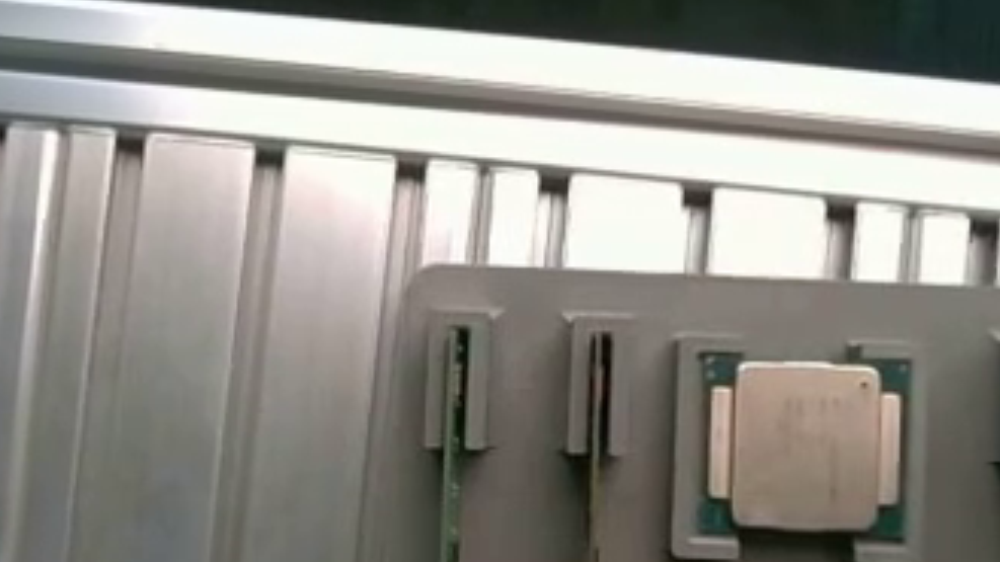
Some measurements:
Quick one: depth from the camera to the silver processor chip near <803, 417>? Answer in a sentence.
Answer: In this image, the depth of the silver processor chip near <803, 417> is roughly 30.8 centimeters.
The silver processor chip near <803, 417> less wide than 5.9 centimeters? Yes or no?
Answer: Yes
